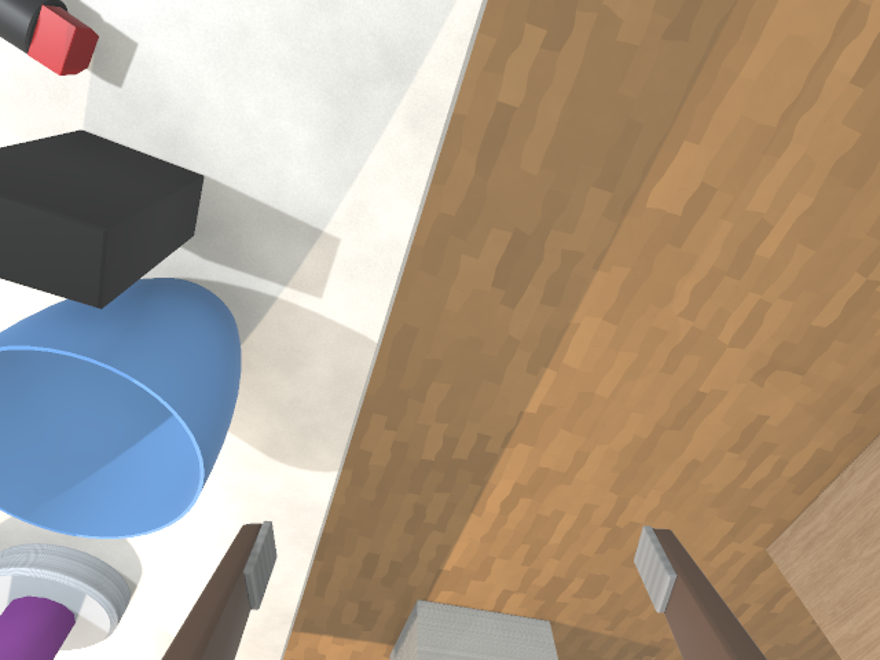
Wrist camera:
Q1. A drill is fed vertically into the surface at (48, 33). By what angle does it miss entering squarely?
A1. approx. 0 degrees

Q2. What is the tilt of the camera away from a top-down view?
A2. approx. 30 degrees

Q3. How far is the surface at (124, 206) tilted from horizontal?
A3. approx. 90 degrees

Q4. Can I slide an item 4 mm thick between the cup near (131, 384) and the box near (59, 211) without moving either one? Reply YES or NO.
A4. YES

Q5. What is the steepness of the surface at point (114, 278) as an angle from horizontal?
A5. approx. 90 degrees

